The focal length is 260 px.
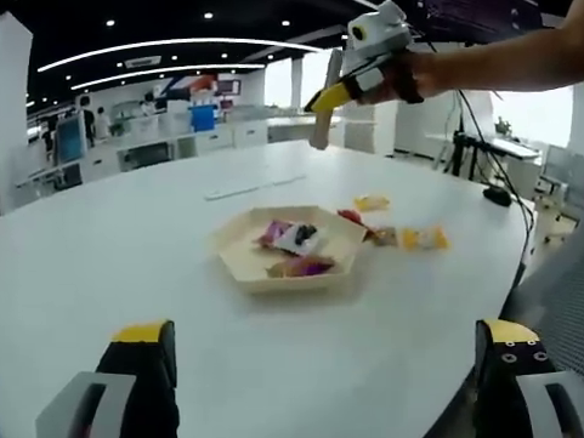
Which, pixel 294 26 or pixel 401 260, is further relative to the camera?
pixel 294 26

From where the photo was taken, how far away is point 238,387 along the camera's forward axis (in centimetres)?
18.2

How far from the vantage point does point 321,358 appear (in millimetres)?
211

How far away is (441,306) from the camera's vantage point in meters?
0.254

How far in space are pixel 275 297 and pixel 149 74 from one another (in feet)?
25.364

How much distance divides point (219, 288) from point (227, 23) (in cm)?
529.9

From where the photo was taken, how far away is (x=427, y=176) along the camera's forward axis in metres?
0.756

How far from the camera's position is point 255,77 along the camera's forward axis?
5.781m

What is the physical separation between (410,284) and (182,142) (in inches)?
112.61

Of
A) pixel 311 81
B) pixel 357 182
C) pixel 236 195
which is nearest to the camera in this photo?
pixel 236 195

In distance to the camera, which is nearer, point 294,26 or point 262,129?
point 262,129

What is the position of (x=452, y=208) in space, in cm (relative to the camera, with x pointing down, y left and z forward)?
(-2.5, -37.0, 51.4)

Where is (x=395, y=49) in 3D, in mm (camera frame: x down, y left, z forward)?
(-234, -134, 275)

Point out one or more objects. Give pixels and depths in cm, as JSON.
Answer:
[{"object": "container", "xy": [289, 245], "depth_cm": 35.6}]

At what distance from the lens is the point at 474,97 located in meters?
0.769

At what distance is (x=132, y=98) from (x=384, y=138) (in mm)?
6551

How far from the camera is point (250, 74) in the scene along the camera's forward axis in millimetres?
5788

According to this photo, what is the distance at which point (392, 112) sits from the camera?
13.709 ft
